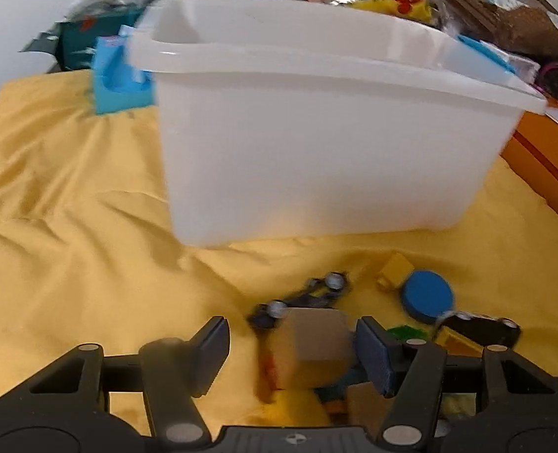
The depth of pixel (338, 8) exceeds that of the white plastic bin at (317, 147) by 0.090 meters.
The depth at the tan wooden block at (317, 350) is 0.149 meters.
Pixel (76, 271) lies at roughly 0.210 meters from the camera.
In terms of distance to the camera, between pixel (495, 176) and pixel (128, 340) the larger belongs to pixel (495, 176).
The distance from pixel (196, 120) to the white plastic bin at (317, 147) is 0.071 meters.
Of pixel (437, 359) and pixel (121, 10), the more remote from the camera is pixel (121, 10).
Relative to the camera, pixel (196, 120) sits at a depth of 0.180 meters.
